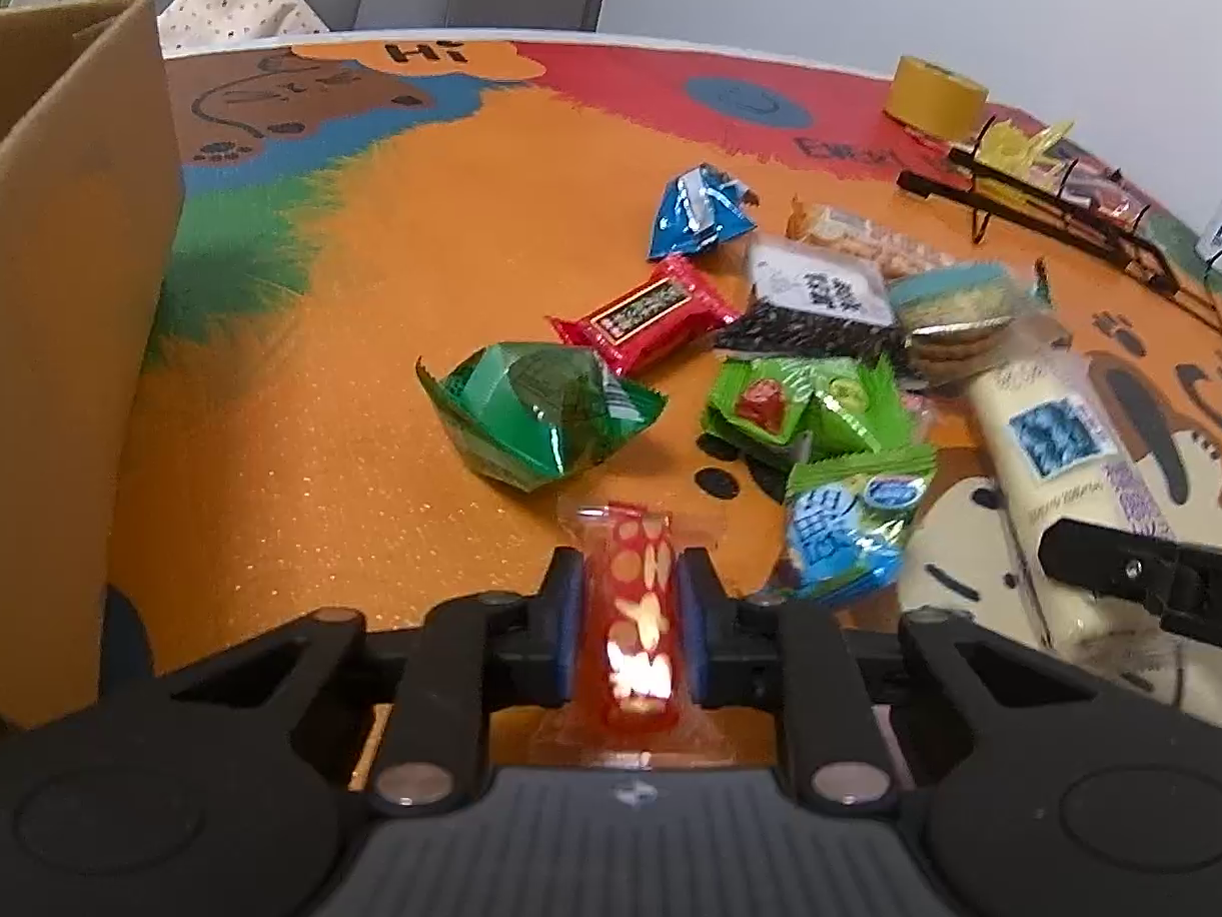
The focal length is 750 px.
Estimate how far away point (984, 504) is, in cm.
22.9
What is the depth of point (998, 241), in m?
0.410
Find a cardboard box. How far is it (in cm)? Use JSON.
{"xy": [65, 101], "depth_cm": 11.1}
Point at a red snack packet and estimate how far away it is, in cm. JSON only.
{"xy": [666, 313], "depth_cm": 23.6}
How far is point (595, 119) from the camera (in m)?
0.398
